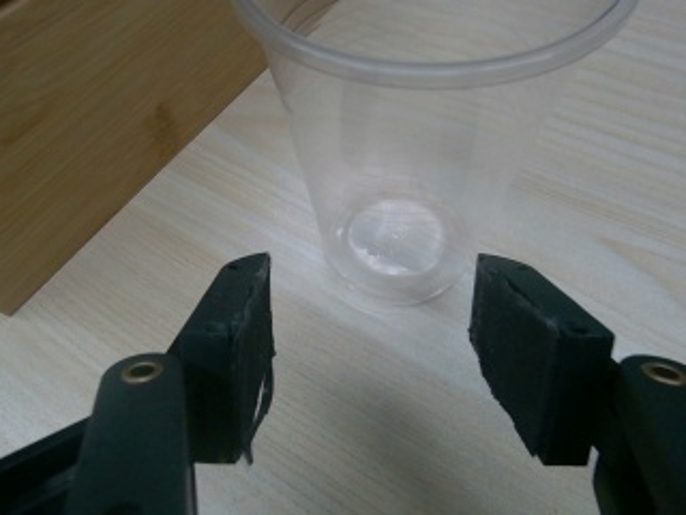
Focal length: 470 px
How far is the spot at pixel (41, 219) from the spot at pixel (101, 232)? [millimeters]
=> About 23 millimeters.
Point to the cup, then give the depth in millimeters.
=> (414, 162), 84 millimeters
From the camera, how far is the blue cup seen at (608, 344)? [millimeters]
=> Can't see any blue cup.
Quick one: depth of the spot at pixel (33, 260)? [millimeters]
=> About 150 millimeters.
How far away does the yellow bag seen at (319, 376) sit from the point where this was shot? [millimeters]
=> No yellow bag in view.
